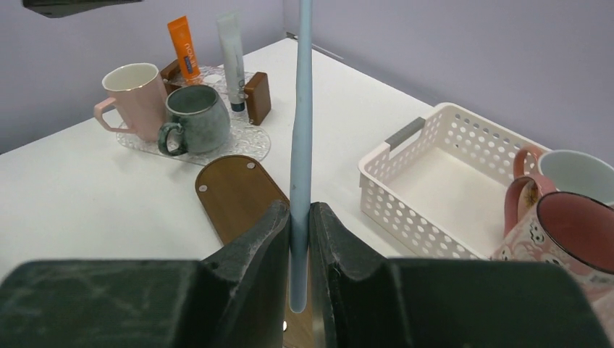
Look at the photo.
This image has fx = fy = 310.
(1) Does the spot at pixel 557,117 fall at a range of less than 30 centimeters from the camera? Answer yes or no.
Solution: No.
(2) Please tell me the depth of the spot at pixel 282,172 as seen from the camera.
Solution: 49.1 centimeters from the camera.
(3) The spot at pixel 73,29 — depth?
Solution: 55.3 centimeters.
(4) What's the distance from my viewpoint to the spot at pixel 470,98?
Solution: I'd say 57.0 centimeters.
